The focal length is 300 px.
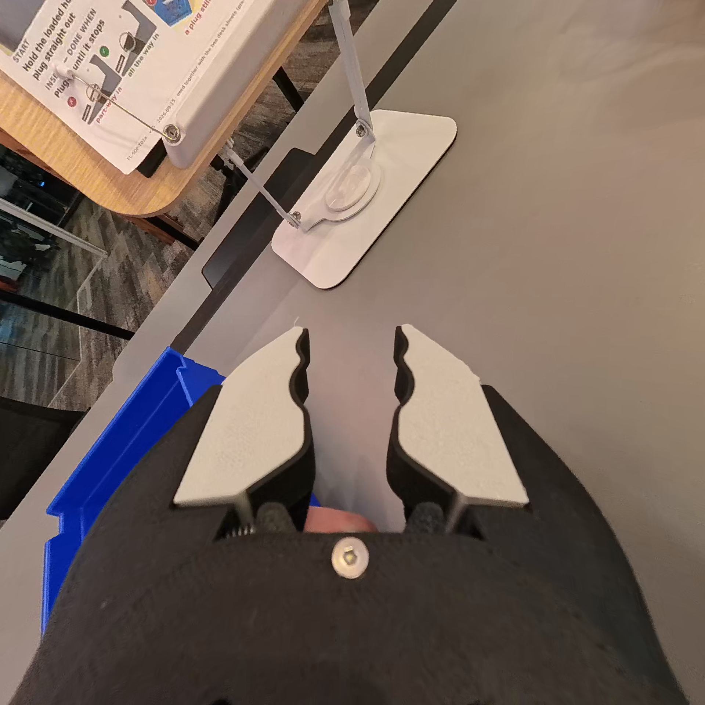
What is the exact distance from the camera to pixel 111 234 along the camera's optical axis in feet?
11.412

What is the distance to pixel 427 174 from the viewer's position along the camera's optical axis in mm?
308

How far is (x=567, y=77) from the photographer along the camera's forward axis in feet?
0.858

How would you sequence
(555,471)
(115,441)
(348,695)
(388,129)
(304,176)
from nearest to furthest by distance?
(348,695)
(555,471)
(115,441)
(388,129)
(304,176)

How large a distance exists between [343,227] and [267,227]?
15.6 centimetres

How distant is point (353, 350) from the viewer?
289mm

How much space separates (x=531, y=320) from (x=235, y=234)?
453mm

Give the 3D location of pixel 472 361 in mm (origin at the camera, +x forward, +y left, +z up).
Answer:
(227, -92, -7)

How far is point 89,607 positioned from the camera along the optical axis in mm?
47

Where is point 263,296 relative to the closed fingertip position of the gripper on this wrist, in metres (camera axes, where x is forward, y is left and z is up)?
(0.250, 0.119, 0.065)

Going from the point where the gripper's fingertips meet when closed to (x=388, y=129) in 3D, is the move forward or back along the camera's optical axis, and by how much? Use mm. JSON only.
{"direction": "forward", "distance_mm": 217}

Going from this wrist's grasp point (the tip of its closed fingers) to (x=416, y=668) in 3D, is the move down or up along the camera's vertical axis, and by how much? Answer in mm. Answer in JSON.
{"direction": "down", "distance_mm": 51}

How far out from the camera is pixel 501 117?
285 mm

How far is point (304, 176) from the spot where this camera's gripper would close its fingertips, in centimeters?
38.7

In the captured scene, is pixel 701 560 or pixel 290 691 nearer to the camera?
pixel 290 691

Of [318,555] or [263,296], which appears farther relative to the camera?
[263,296]

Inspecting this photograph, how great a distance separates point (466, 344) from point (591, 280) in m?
0.091

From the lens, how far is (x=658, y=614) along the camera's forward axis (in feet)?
0.471

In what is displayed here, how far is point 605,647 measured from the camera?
0.041 m

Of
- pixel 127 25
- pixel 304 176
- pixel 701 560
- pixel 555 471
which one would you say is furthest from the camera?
pixel 304 176

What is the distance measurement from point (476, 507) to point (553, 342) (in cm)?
18.6

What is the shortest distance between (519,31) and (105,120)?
40.0 centimetres

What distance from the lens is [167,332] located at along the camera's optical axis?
502 mm

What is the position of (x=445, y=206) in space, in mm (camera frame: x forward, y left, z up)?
(286, -90, 141)

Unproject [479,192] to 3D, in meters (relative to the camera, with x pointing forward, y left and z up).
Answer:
(0.271, -0.116, 0.146)

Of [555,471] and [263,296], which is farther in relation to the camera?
[263,296]

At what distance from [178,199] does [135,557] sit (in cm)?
25.7
